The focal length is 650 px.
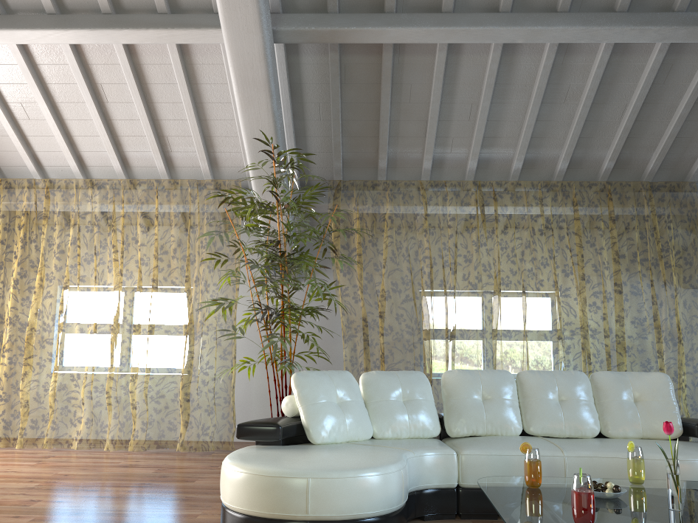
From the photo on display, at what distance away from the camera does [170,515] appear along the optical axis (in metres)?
3.53

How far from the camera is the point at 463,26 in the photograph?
4.78 m

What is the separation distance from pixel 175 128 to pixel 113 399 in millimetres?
9061

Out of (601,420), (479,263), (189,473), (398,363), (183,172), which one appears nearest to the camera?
(601,420)

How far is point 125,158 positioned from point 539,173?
158 inches

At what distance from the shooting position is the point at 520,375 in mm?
4235

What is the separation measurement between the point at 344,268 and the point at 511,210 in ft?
10.9

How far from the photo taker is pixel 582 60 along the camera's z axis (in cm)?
530

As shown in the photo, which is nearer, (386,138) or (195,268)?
(386,138)

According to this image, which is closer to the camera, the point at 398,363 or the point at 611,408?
the point at 611,408

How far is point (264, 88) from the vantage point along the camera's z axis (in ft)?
15.9

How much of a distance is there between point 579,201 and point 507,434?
27.6 ft

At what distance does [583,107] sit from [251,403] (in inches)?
170

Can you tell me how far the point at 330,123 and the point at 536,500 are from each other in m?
4.06

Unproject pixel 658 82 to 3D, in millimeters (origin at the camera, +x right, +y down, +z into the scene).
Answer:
(2573, -1485, 5476)

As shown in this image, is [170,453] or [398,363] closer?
[170,453]

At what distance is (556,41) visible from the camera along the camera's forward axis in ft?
15.9

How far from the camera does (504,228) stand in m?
11.7

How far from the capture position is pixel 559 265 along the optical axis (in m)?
11.7

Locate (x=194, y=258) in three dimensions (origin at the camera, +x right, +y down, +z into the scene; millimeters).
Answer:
(-3246, -62, 13690)

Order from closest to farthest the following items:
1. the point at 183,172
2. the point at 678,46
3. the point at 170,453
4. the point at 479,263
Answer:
the point at 678,46, the point at 170,453, the point at 183,172, the point at 479,263

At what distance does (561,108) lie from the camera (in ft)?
18.7

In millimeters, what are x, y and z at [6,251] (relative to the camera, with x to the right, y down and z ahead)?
(-7872, -220, 14906)
